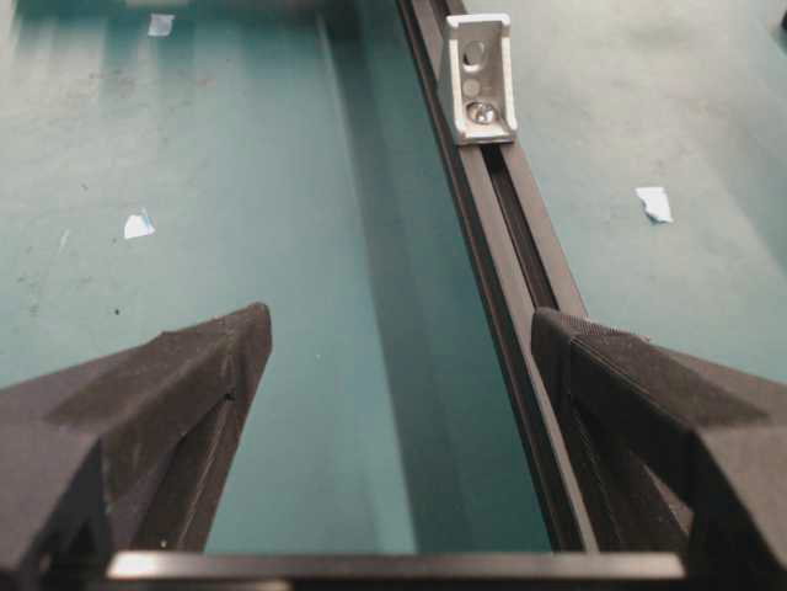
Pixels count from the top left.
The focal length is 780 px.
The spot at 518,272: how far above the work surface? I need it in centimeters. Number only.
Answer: 3.7
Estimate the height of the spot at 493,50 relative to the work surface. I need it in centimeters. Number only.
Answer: 5.4
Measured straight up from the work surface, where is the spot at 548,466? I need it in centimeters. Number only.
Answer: 2.9
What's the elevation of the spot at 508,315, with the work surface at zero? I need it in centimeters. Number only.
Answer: 3.4
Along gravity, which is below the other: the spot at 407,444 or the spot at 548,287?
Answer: spot at 407,444
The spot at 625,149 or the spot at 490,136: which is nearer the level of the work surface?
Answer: spot at 625,149
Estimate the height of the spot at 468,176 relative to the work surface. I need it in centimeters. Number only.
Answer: 3.8
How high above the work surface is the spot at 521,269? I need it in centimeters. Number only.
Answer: 3.6
